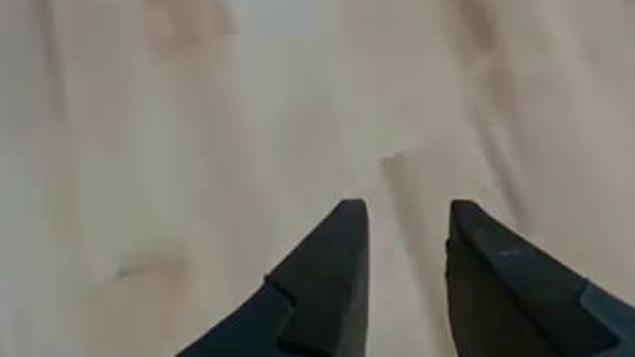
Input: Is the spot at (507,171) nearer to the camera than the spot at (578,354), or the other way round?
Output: spot at (578,354)
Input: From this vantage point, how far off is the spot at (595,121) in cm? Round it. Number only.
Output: 25
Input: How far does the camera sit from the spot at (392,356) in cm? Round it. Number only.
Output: 24
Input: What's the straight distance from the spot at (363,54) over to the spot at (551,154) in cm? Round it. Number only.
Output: 9
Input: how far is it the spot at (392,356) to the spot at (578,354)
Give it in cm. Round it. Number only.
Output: 19
